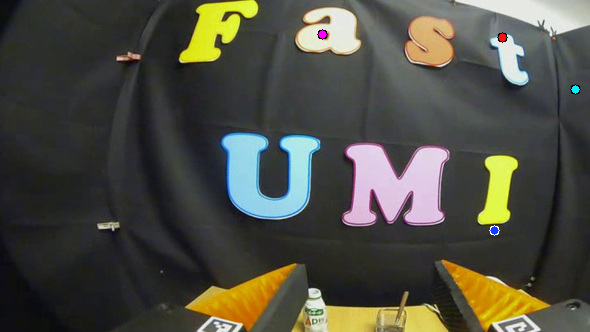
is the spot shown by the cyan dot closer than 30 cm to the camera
nope

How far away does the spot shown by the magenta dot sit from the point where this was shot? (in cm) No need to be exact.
82

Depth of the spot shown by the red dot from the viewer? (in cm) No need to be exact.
67

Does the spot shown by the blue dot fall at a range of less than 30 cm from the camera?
nope

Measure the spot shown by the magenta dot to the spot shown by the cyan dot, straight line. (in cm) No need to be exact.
110

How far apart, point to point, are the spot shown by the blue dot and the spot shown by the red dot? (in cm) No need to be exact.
90

